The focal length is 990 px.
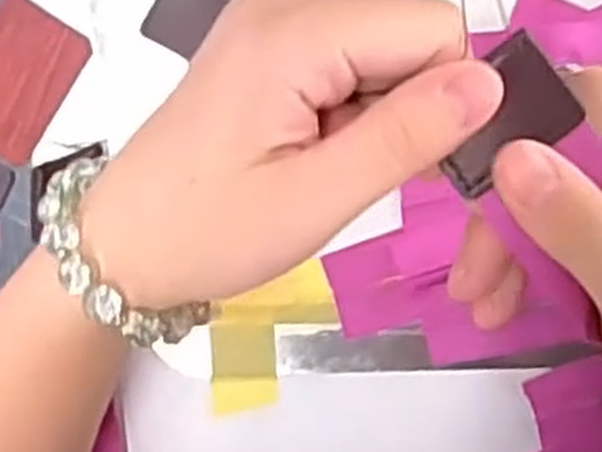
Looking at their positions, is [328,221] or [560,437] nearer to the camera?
[328,221]

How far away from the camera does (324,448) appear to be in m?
0.358

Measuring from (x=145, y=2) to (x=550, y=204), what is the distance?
16.9 centimetres

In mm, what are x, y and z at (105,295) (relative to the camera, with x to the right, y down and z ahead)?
(-49, 18, 251)

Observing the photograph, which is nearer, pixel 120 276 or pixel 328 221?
pixel 328 221

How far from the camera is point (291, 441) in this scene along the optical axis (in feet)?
1.178

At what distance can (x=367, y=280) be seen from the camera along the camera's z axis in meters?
0.347

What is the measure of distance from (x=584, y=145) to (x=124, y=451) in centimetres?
21.1

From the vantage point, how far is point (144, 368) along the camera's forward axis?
0.362 m

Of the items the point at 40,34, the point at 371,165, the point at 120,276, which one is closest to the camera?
the point at 371,165

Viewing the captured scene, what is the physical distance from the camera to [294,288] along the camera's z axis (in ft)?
1.154

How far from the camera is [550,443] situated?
35.6 cm

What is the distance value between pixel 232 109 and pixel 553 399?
18.8 centimetres

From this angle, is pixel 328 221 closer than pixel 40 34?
Yes

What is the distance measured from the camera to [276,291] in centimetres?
35.2

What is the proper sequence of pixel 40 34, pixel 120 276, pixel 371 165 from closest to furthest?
pixel 371 165 < pixel 120 276 < pixel 40 34

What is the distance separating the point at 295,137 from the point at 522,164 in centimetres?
5.3

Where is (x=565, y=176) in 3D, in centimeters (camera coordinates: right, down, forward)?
(6.1, -1.1, 22.6)

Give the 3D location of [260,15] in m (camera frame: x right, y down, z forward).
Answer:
(-0.009, -0.048, 0.227)

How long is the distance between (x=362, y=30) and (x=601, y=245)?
0.074 m

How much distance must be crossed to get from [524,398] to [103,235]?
0.572 feet

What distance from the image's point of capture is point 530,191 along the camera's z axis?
8.97 inches

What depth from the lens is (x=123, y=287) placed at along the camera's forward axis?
10.03 inches
